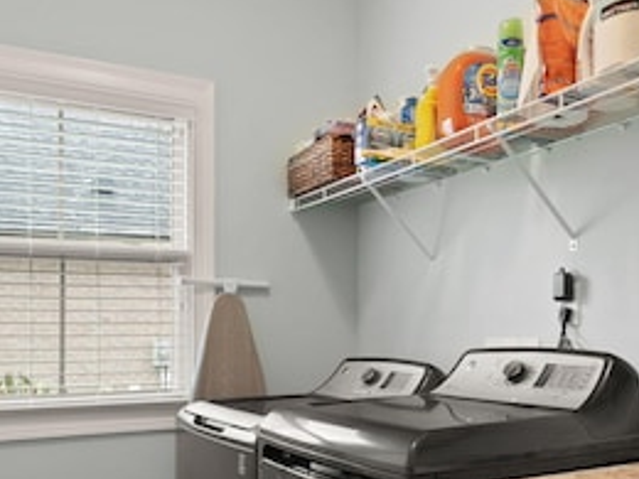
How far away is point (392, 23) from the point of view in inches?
119

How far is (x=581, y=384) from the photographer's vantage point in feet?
5.12

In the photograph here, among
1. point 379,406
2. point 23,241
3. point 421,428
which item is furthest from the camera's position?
point 23,241

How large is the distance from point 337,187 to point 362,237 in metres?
0.46

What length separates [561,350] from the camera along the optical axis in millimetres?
1717

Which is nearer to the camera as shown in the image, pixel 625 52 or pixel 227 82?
pixel 625 52

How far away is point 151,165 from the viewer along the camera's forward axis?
9.55 feet

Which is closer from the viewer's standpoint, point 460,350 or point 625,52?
point 625,52

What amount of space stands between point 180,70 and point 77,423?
1362mm

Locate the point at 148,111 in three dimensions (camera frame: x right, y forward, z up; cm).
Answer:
(-62, 290, 47)

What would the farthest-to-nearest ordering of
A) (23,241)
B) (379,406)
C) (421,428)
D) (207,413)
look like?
1. (23,241)
2. (207,413)
3. (379,406)
4. (421,428)

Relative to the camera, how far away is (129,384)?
2.79 m

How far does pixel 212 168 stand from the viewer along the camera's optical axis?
116 inches

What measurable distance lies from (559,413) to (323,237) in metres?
1.74

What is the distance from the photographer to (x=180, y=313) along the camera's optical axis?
2.90 m

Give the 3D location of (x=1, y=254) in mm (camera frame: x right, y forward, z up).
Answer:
(-1079, 2665, -62)

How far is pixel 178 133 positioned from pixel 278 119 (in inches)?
16.2

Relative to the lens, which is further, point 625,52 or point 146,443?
point 146,443

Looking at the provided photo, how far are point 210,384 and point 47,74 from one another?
1.22 meters

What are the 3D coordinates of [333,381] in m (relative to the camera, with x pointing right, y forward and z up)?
(0.05, 2.55, -0.50)

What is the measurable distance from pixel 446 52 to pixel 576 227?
93 cm

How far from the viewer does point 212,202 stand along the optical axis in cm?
293

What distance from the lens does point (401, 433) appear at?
132 centimetres
